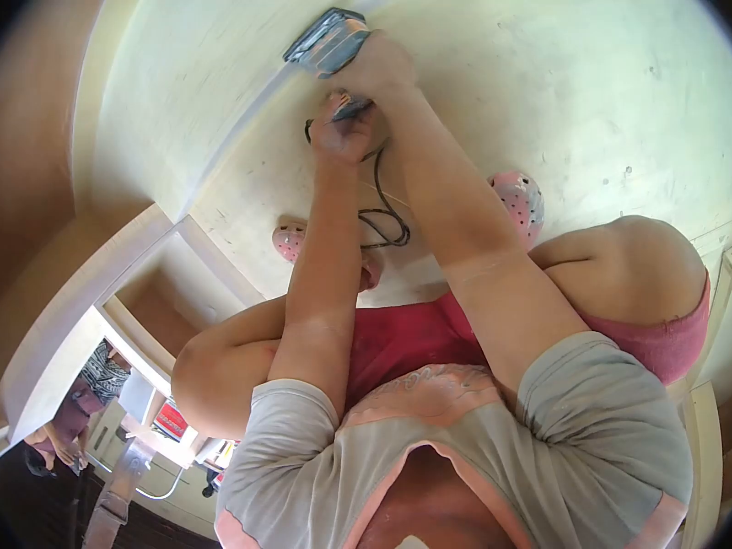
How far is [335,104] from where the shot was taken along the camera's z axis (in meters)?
0.337

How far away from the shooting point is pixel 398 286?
61.4 cm

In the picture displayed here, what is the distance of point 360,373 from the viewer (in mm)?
343

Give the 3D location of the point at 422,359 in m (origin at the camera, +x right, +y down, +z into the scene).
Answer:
(0.070, 0.105, 0.332)

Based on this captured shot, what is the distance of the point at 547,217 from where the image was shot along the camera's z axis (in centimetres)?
41.0

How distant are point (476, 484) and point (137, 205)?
3.207 feet

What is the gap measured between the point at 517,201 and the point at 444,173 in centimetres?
21.2

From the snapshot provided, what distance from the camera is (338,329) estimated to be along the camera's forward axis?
0.314 meters

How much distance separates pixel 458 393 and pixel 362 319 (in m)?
0.228

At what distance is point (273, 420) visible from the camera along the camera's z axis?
0.728ft

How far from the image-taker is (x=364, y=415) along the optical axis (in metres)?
0.231

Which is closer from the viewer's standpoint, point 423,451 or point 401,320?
point 423,451

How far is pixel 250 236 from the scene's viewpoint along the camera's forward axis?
68.9cm

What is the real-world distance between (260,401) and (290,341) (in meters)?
0.077

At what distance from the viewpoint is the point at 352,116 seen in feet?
1.177

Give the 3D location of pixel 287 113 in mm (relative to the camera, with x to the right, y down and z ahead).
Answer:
(-145, -298, 444)

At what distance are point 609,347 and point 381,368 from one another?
267 millimetres

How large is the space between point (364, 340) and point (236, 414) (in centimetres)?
19.9

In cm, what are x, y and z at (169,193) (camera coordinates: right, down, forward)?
(-49.8, -20.8, 56.6)
